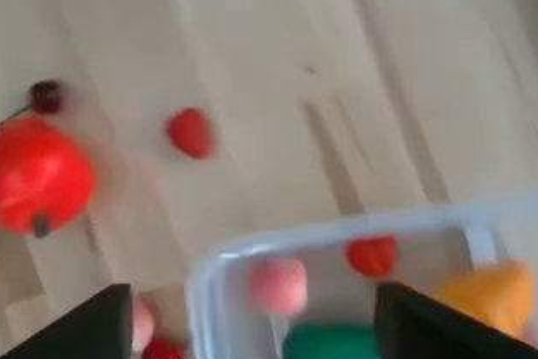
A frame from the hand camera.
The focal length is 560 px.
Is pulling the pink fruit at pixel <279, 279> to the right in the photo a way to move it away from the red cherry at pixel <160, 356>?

Yes

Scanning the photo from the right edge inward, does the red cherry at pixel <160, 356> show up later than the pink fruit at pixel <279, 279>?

Yes

